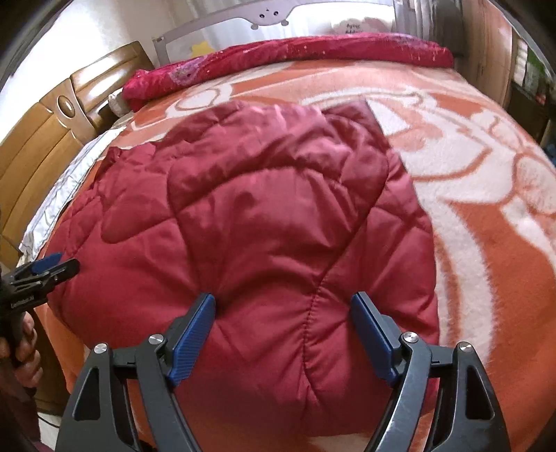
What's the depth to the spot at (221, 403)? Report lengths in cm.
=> The camera is separated from the spot at (221, 403) by 7.9cm.
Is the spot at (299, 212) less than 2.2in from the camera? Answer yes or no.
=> No
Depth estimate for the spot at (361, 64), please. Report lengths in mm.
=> Looking through the camera, the spot at (361, 64) is about 574mm away.
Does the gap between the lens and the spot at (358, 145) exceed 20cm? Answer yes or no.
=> No
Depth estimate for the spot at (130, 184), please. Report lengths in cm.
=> The distance between the lens and the spot at (130, 184) is 16.8cm.
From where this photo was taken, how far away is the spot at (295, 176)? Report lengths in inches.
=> The depth of the spot at (295, 176) is 5.5in.
